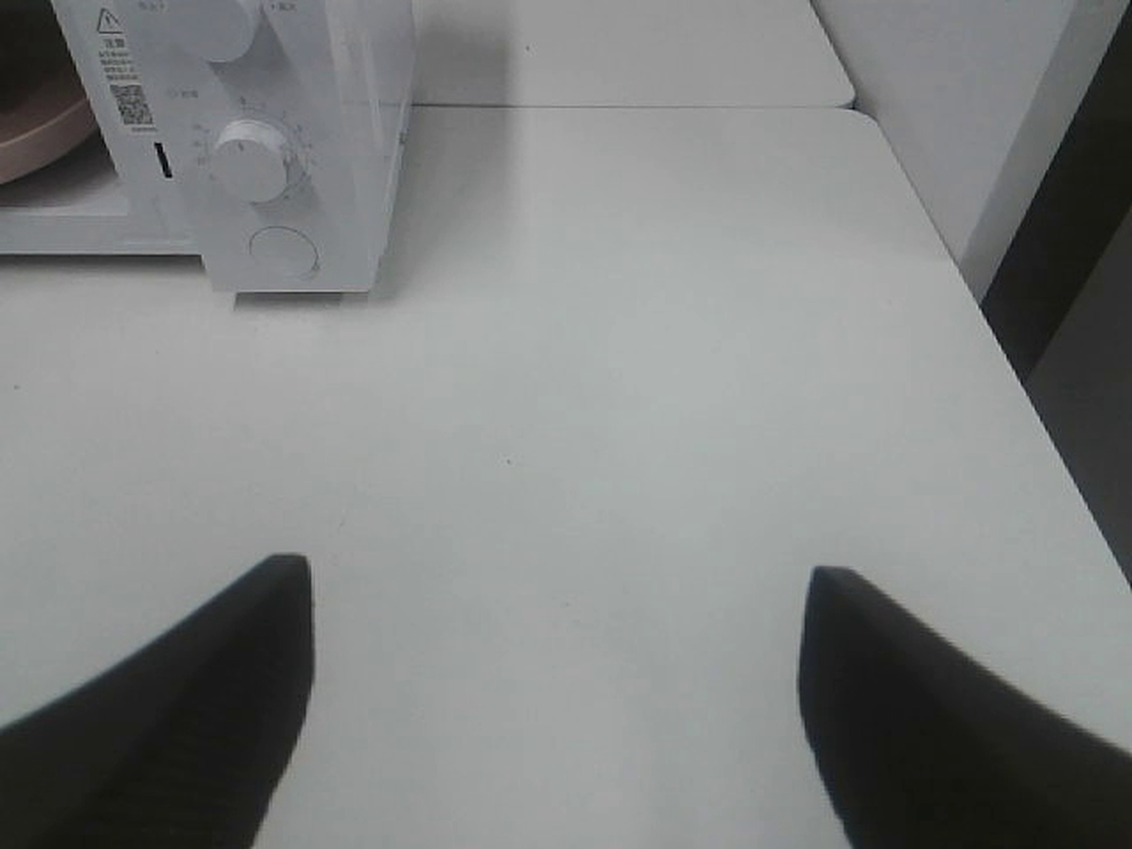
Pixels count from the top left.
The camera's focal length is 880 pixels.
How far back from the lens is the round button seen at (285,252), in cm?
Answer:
From the lens, the round button seen at (285,252) is about 48.7 centimeters away.
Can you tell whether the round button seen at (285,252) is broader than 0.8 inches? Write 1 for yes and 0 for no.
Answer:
1
